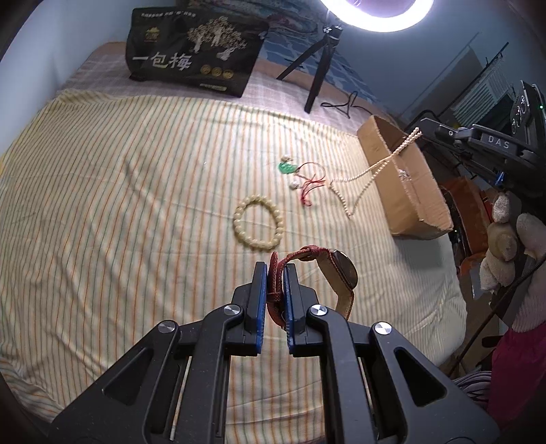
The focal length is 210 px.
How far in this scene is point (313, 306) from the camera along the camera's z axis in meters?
0.08

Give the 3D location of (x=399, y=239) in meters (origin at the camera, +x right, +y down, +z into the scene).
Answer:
(0.220, 0.042, 0.320)

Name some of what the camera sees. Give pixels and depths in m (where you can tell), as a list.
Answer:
- watch (341, 277): 0.131 m
- black bag (194, 47): 0.240 m
- cream bead bracelet (258, 222)
- beaded necklace (369, 174)

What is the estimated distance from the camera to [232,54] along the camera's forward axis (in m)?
0.26

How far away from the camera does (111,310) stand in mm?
133

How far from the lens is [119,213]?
0.568ft

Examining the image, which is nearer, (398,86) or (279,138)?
(279,138)

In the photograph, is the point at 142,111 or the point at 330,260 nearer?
the point at 330,260

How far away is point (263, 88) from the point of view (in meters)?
0.38

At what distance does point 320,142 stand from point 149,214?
0.29 m

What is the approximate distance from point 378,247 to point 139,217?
0.32 m

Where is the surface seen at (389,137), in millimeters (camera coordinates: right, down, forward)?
(285, -192, 433)

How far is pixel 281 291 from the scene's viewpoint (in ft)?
0.35

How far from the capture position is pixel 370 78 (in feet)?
4.89

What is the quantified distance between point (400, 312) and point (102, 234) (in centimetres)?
39.4

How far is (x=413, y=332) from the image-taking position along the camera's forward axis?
24.7 centimetres

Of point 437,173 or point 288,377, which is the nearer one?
point 288,377

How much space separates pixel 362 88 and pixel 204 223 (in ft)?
2.95
